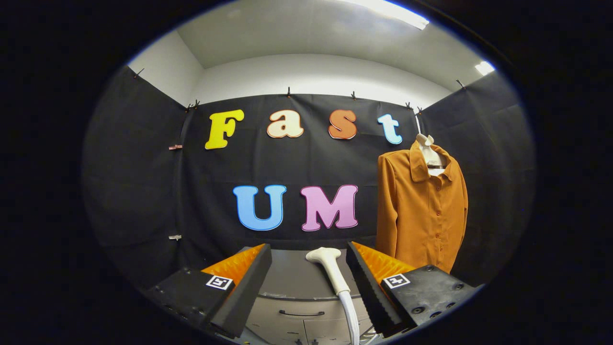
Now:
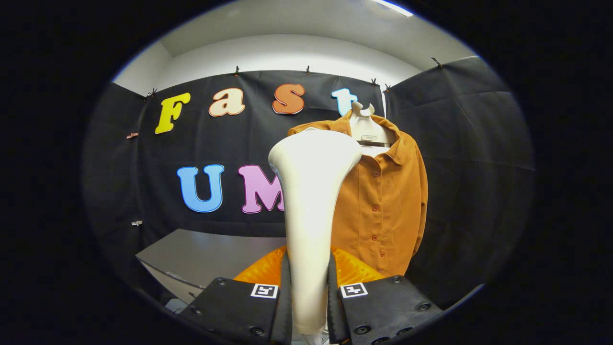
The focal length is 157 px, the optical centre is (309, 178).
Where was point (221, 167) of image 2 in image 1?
[283, 188]
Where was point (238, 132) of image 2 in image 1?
[298, 154]
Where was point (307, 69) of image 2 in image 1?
[353, 94]
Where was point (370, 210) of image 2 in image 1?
[435, 215]
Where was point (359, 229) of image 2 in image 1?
[428, 230]
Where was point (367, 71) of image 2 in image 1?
[400, 94]
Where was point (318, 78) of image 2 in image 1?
[363, 104]
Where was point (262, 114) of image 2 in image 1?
[319, 138]
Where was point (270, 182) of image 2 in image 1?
[330, 202]
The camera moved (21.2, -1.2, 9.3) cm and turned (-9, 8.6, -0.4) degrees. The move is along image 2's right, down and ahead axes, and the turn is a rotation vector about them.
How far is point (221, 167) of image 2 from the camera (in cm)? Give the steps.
Match in image 1: (283, 188)
Lens distortion: too large to triangulate
Depth ~ 79.3 cm
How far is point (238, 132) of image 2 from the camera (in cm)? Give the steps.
Match in image 1: (298, 154)
Lens distortion: too large to triangulate
Depth ~ 80.1 cm
